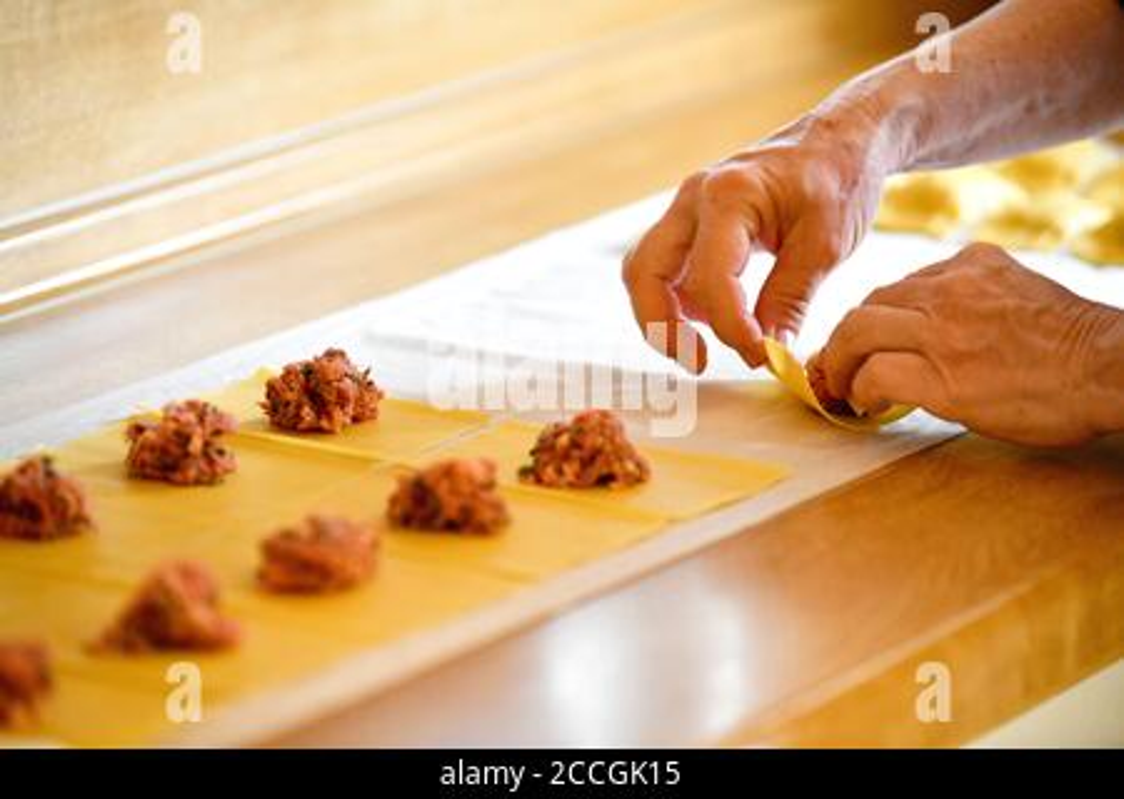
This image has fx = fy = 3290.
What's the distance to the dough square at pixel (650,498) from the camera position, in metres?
Somewhere near 1.159m.
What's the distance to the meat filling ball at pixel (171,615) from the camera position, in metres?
Somewhere near 1.025m.
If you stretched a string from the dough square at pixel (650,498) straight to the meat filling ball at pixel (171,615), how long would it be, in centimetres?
Just about 20.6cm.
